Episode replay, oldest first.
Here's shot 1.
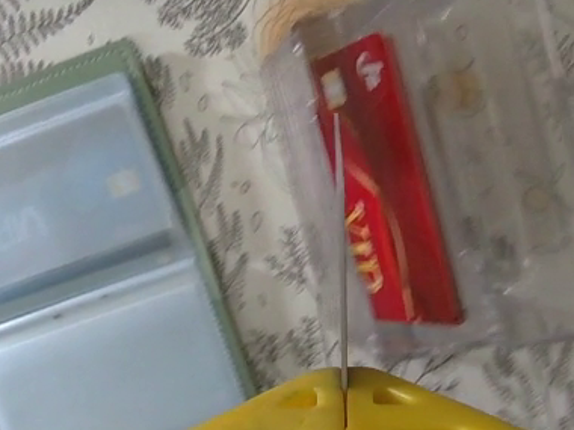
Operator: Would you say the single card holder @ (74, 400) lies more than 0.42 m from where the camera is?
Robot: nope
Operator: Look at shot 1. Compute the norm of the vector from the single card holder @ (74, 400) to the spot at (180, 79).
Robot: 0.126 m
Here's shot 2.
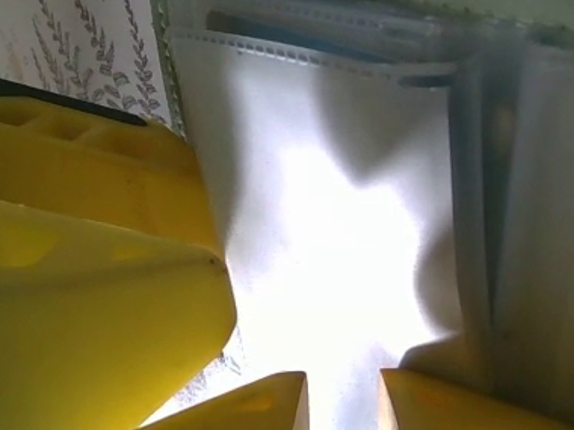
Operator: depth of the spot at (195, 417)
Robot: 0.078 m
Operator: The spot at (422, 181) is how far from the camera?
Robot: 0.077 m
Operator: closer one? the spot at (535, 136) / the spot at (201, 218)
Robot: the spot at (535, 136)
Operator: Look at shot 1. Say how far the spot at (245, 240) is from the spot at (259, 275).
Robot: 0.014 m
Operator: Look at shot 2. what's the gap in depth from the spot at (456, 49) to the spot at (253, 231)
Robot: 0.050 m
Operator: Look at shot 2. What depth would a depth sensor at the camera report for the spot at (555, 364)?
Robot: 0.075 m
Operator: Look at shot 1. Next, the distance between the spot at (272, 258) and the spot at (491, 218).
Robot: 0.081 m
